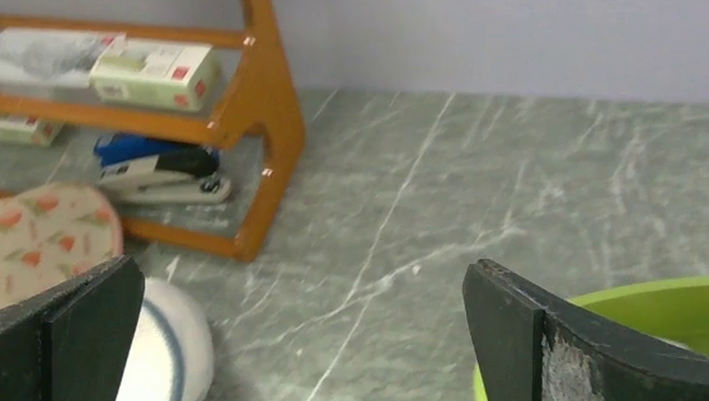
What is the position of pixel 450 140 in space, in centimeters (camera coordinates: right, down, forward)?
(11.1, -7.0, 65.2)

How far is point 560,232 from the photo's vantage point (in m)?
0.564

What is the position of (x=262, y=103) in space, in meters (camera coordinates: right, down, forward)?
(-0.092, -0.096, 0.541)

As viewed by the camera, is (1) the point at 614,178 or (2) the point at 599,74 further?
(2) the point at 599,74

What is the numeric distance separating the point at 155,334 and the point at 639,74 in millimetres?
574

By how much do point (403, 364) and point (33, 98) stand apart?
1.484 feet

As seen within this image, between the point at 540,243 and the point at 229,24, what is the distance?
437 millimetres

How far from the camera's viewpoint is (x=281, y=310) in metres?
0.547

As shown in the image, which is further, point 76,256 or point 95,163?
point 95,163

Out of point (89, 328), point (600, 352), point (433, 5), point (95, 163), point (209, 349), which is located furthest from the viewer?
point (95, 163)

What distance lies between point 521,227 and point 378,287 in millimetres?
160

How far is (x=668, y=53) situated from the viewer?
0.605 metres

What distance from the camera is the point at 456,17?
615 mm

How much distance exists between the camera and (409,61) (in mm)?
676

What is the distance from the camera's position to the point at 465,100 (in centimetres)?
68.6

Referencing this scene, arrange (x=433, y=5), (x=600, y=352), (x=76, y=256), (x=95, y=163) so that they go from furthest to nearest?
1. (x=95, y=163)
2. (x=433, y=5)
3. (x=76, y=256)
4. (x=600, y=352)

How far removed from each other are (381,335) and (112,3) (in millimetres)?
523

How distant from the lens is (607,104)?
657mm

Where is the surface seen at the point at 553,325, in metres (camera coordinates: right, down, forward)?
(0.034, 0.021, 0.095)

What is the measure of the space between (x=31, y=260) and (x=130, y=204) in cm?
12.4

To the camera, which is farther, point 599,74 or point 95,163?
point 95,163

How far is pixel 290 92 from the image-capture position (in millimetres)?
601

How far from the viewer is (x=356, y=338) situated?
1.711 feet
